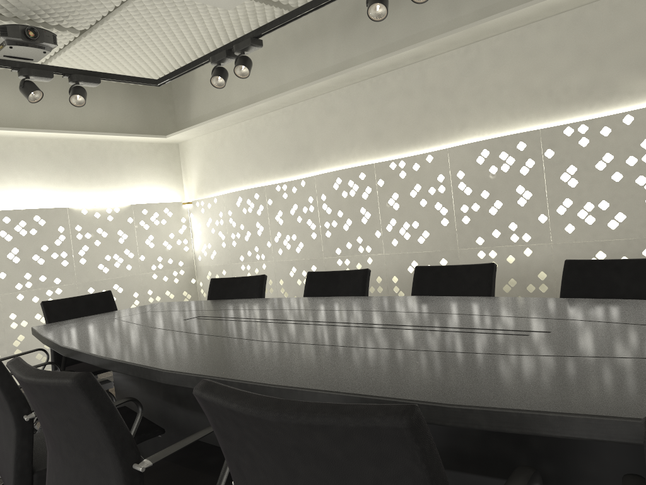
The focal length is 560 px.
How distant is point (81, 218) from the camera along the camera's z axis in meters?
4.84

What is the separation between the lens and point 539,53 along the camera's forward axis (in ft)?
10.5

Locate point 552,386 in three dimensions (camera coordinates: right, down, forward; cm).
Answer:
(41, 26, 101)

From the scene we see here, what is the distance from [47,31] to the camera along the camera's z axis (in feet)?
11.2

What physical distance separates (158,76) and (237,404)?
15.4ft

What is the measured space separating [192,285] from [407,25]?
127 inches

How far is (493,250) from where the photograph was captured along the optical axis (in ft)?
11.5

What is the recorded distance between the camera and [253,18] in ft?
12.8

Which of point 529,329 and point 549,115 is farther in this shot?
point 549,115

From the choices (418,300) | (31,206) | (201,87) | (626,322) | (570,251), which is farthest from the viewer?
(201,87)

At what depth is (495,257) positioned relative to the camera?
3.44 m

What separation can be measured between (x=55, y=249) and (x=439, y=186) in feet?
10.4

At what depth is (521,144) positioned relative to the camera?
3.31 m

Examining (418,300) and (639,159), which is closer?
(418,300)

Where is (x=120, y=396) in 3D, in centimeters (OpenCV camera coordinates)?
(-98, 75, 271)

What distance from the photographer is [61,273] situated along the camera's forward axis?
15.4ft

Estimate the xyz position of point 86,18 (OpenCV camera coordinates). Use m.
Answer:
(-1.52, -1.44, 3.59)

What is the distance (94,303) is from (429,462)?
3060mm

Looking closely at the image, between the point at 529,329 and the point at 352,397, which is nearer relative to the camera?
the point at 352,397

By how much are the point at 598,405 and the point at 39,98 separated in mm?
3273

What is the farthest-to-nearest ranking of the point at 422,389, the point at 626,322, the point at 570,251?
the point at 570,251 → the point at 626,322 → the point at 422,389

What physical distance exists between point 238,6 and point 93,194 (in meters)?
2.35

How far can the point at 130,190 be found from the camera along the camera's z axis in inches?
210
